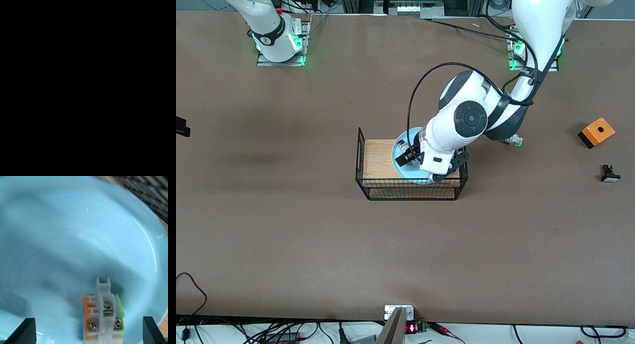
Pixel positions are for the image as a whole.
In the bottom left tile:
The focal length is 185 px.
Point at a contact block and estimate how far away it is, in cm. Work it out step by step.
Position in the image: (101, 319)
Edges: (84, 320), (123, 320)
Size in pixels = 123 - 84 = 39 px
True size ~ 3.0 cm
Depth = focal length * true size / size in pixels = 185 * 3.0 / 39 = 14.2 cm
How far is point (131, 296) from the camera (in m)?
0.168
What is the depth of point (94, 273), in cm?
15.3
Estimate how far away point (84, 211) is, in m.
0.129
